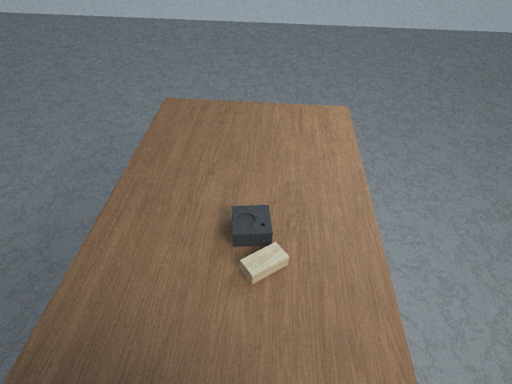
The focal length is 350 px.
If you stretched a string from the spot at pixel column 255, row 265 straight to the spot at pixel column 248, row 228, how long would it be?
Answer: 8.0 centimetres
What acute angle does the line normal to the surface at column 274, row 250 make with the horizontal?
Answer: 90°
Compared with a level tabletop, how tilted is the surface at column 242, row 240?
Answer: 90°
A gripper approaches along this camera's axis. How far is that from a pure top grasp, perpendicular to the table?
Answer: 48°
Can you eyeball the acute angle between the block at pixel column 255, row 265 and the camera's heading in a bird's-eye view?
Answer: 56°
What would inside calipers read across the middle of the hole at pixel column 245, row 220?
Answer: 3.8 centimetres
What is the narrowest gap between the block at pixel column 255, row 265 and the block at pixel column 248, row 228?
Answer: 1.3 centimetres
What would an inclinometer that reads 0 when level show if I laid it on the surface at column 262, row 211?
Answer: 0°
